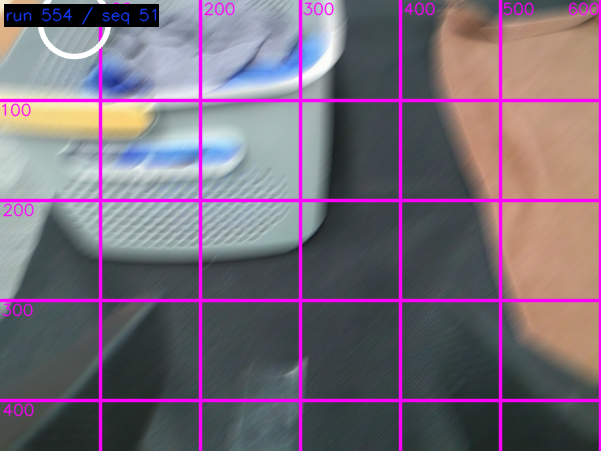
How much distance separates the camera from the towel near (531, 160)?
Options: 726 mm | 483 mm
483 mm

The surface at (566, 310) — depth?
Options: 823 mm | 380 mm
380 mm

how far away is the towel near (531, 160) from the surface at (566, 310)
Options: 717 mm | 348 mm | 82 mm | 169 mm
169 mm

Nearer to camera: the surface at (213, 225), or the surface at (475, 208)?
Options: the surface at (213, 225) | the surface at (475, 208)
the surface at (213, 225)

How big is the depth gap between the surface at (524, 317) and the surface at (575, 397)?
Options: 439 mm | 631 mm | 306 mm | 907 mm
306 mm

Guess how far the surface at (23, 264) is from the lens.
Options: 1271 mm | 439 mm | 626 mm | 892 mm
439 mm

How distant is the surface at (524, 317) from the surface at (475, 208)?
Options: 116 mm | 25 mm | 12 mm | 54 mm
116 mm

